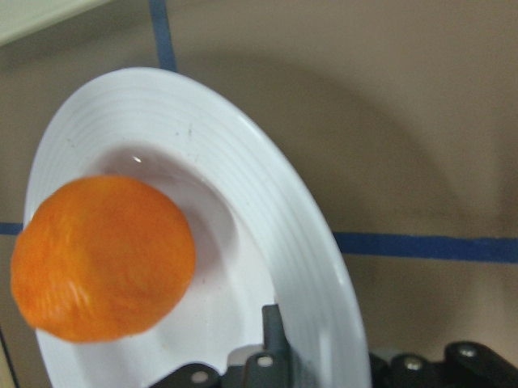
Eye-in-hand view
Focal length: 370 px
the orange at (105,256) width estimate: 7 cm.
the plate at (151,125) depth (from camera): 15 cm.
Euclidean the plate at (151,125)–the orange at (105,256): 5 cm.
